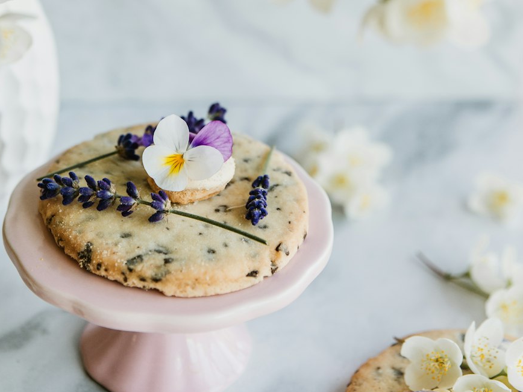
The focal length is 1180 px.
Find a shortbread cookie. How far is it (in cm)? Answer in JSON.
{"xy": [182, 236], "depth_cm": 36.7}
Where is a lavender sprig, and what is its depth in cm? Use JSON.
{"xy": [126, 201], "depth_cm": 37.1}
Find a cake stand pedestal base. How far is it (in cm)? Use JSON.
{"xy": [165, 363], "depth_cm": 39.8}
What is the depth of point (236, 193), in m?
0.391
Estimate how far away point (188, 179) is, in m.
0.376
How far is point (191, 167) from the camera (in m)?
0.375
